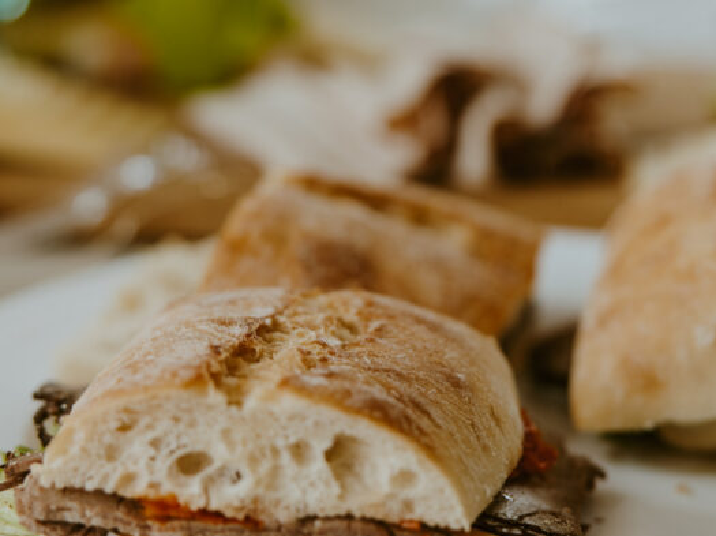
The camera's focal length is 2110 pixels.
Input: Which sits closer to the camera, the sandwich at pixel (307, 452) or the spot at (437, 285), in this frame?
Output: The sandwich at pixel (307, 452).
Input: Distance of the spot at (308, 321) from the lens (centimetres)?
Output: 44.6 cm.
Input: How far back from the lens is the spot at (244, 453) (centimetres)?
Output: 40.9 cm.
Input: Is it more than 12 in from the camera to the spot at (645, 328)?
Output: Yep.
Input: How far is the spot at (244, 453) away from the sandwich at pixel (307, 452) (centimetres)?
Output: 1.2 cm.
